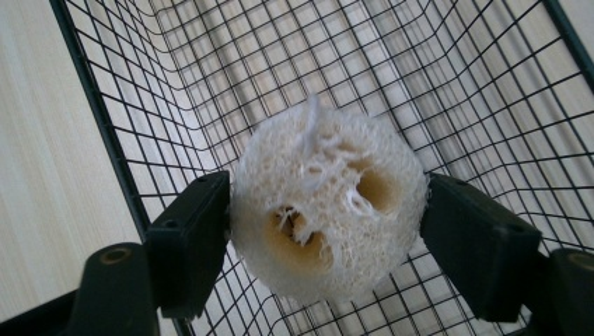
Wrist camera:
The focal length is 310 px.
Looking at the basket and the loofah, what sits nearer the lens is the loofah.
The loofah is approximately 5.0cm in width.
